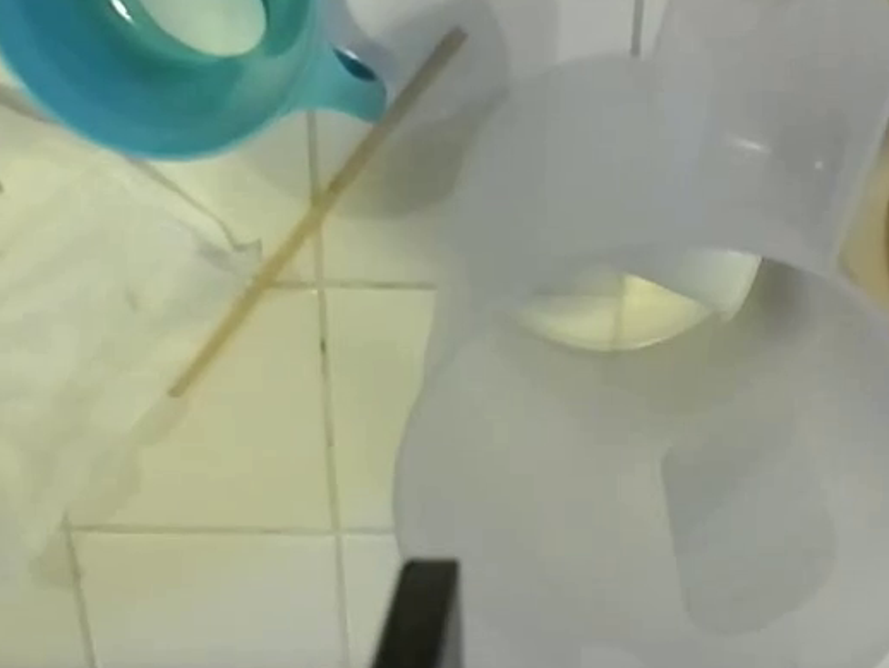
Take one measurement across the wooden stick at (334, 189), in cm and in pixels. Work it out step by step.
Actual size ≈ 17.7 cm
Edges: (173, 395), (460, 29)
Size in pixels = √((460 − 173)² + (395 − 29)²) = 465 px
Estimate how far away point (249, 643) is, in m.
0.554
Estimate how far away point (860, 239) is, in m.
0.441
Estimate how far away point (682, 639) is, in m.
0.319
